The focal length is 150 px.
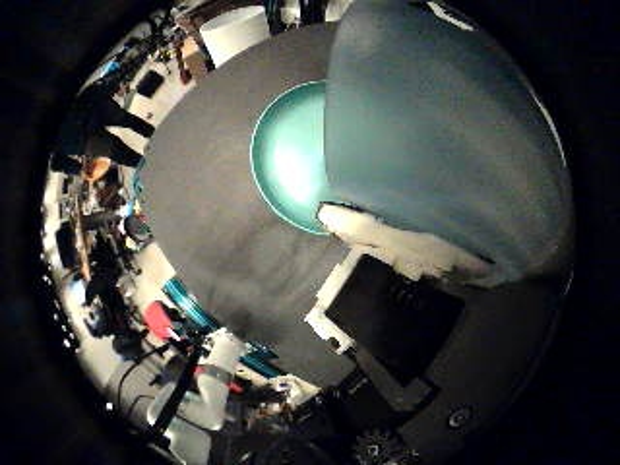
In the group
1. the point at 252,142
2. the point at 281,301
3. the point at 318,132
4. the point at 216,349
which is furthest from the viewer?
the point at 216,349

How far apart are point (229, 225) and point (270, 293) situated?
14.5 centimetres

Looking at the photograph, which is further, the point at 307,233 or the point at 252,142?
the point at 307,233

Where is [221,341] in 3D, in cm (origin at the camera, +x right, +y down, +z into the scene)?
(-29.8, 38.9, 38.6)

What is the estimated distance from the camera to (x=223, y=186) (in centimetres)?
23.6

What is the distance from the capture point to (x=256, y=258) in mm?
252

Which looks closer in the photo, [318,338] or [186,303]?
[318,338]

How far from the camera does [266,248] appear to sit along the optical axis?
0.248m

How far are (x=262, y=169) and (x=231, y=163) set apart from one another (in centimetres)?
8.7

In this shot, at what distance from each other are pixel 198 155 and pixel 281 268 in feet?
0.883

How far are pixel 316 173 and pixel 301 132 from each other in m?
0.072

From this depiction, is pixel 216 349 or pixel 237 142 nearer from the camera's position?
pixel 237 142

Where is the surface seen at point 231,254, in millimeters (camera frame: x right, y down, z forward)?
(-141, 47, 253)

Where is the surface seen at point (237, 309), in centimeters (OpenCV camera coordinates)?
(-14.9, 16.8, 27.1)

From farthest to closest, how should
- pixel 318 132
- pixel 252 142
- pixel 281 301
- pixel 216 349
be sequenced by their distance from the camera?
pixel 216 349, pixel 281 301, pixel 318 132, pixel 252 142

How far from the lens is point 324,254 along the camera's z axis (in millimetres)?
245

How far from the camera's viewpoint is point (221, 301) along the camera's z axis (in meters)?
0.270

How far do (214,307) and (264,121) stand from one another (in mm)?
371

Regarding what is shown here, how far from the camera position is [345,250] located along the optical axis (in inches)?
9.57

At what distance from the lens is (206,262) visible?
25.8 cm

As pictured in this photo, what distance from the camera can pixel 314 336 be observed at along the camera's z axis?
27.2 cm

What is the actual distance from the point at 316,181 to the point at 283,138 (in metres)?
0.086

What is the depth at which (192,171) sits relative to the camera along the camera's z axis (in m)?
0.233
